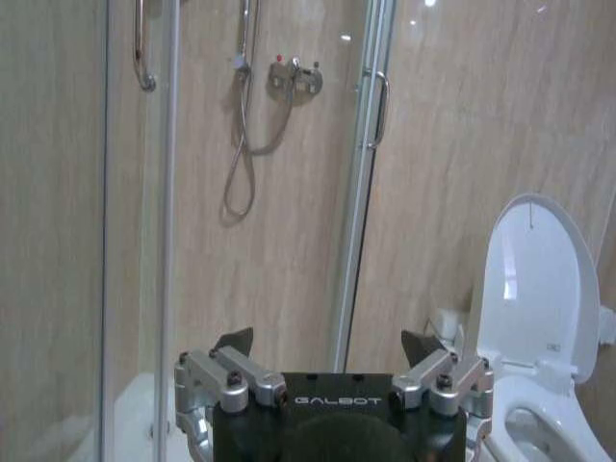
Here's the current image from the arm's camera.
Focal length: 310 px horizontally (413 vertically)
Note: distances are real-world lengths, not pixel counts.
the spot at 344,391 ↔ the spot at 189,424 distance	0.08 m
d(the spot at 593,20, the spot at 523,199)	0.64 m
far object the spot at 189,424 vs the spot at 134,113	the spot at 134,113
